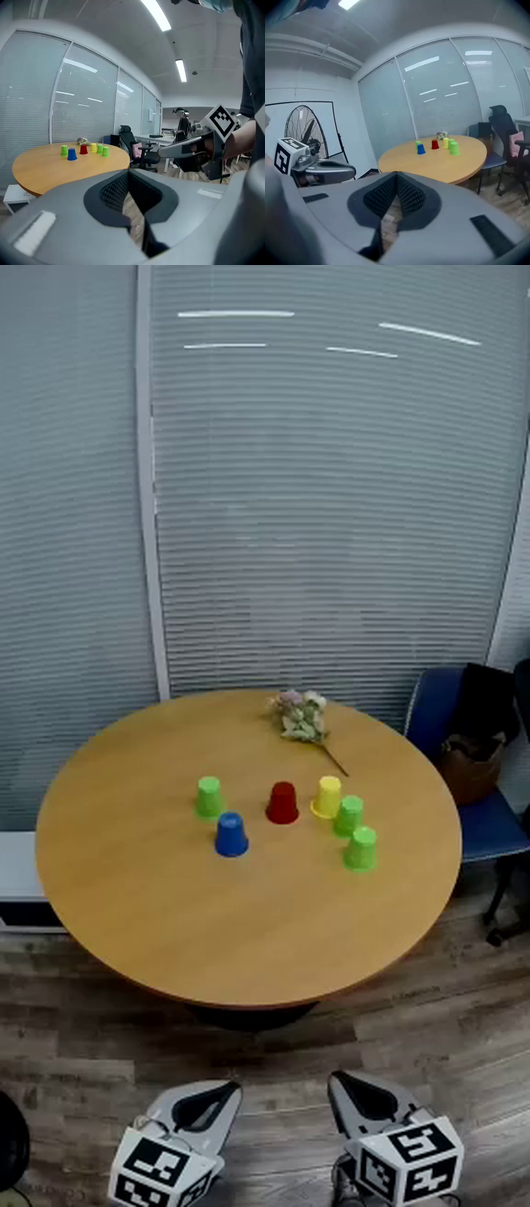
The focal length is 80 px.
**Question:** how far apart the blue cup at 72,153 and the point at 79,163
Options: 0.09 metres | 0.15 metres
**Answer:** 0.09 metres

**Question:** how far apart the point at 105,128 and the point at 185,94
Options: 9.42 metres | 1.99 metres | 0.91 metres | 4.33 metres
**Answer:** 4.33 metres

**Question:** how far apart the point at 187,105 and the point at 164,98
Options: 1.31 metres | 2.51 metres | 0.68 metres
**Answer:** 1.31 metres

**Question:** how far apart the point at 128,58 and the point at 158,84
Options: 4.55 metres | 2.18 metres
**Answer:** 2.18 metres

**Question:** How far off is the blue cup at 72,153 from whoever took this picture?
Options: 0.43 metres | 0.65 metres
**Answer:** 0.43 metres

